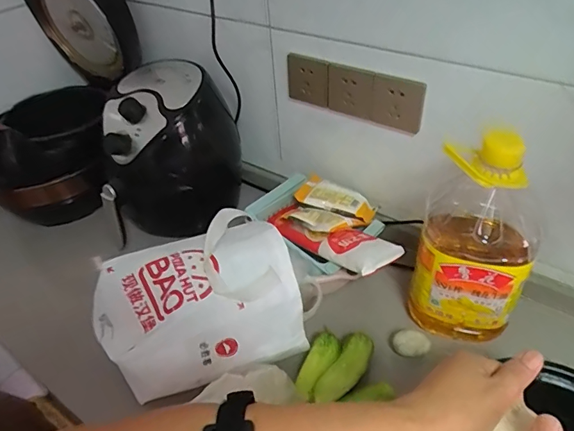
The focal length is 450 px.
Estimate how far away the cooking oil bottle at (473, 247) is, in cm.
66.6
